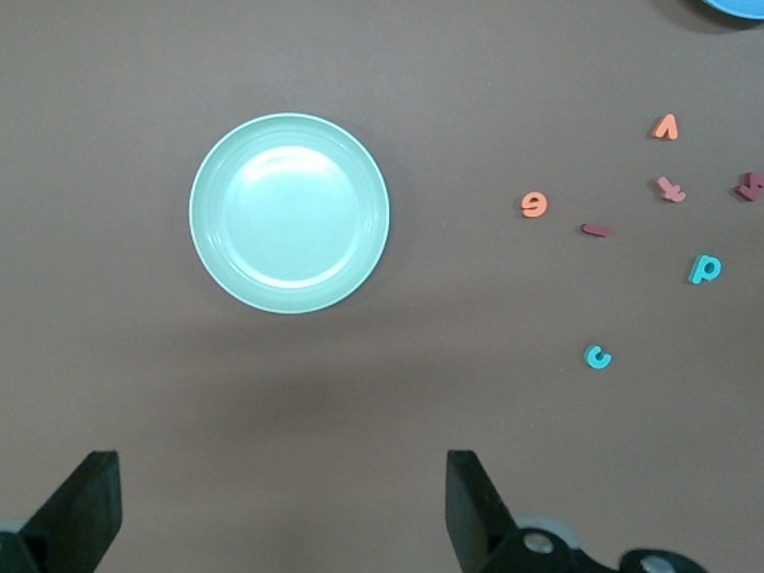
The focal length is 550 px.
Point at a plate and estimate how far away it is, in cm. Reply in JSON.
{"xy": [288, 208], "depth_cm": 56.3}
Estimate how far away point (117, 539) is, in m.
0.609
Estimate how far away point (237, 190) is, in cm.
56.0
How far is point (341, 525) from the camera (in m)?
0.607
